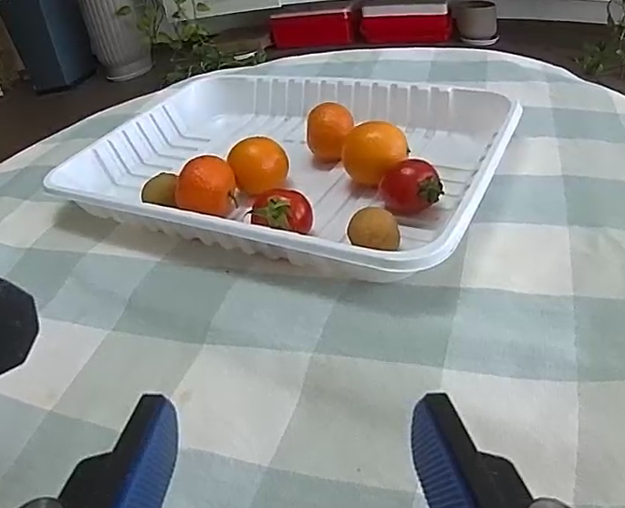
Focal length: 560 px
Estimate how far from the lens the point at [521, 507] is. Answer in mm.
Depth: 76 mm.
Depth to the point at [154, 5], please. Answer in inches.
About 83.5 in.
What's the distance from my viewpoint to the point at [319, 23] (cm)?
Somewhere near 212.5 cm.
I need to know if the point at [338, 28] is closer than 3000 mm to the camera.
yes
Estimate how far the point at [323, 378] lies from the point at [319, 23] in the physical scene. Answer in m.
Around 2.145 m.
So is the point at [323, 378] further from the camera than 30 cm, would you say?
no
